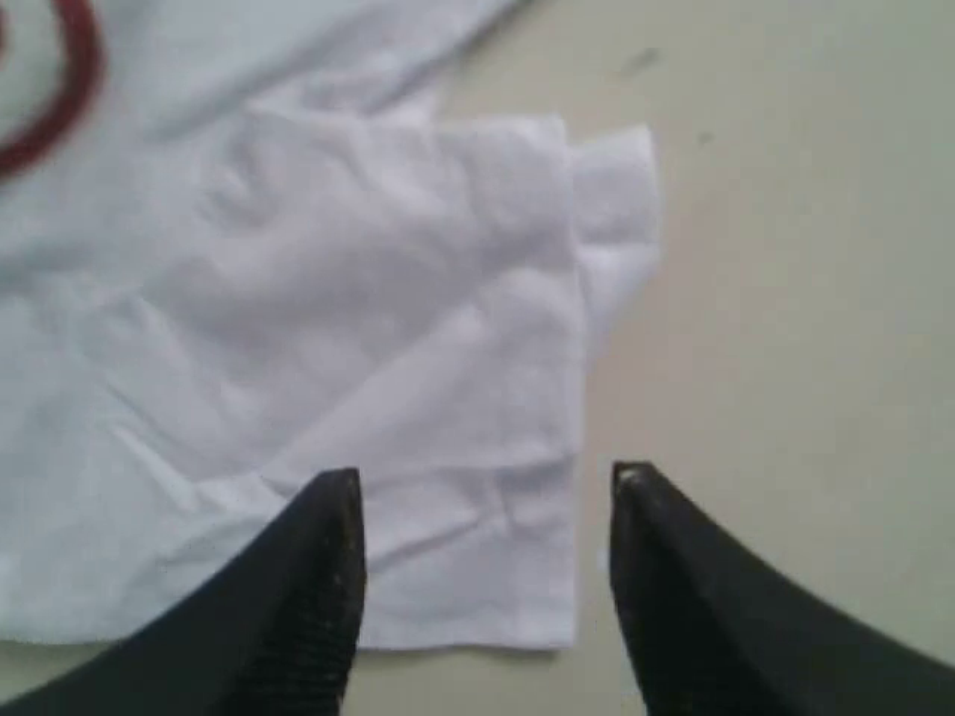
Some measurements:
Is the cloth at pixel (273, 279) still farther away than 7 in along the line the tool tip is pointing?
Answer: no
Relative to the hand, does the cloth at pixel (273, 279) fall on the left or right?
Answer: left
